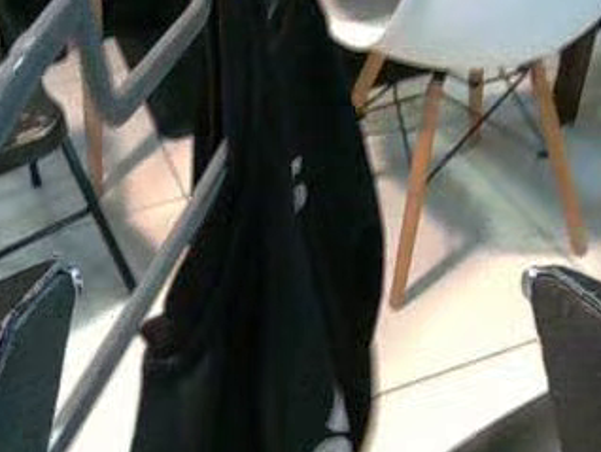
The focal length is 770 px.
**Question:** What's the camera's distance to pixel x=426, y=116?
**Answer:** 112.3 cm

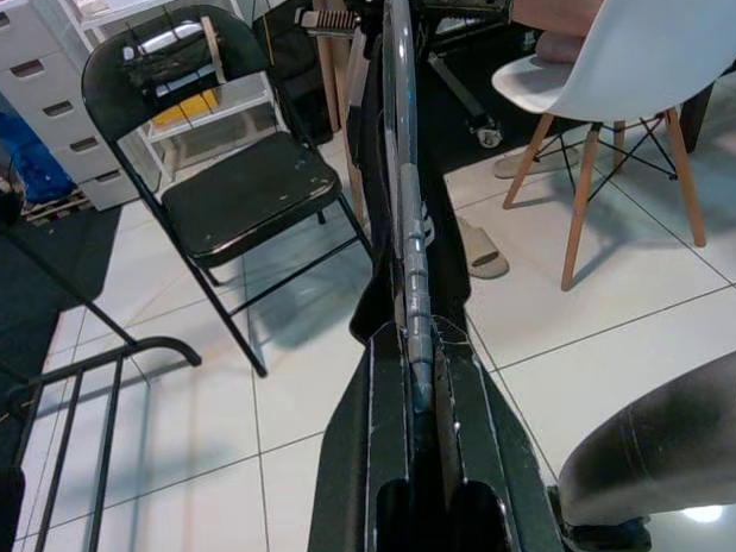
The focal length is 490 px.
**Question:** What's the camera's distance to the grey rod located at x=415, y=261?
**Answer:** 10.3 cm

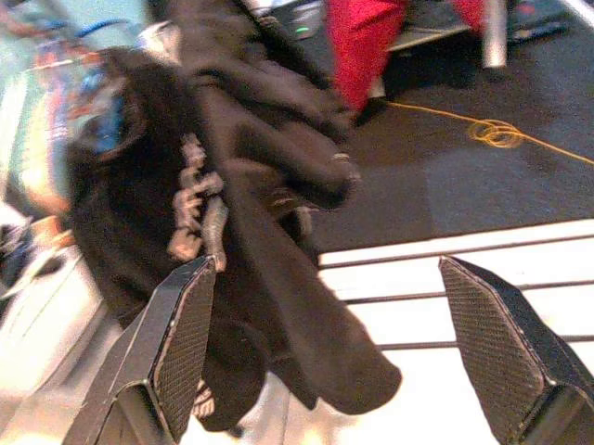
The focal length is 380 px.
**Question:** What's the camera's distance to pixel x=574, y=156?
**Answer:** 98.9 cm

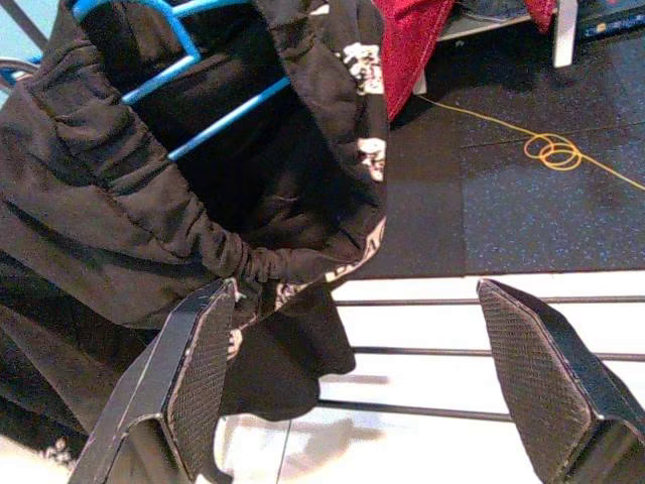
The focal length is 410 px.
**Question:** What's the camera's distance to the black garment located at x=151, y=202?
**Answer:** 23.2 cm

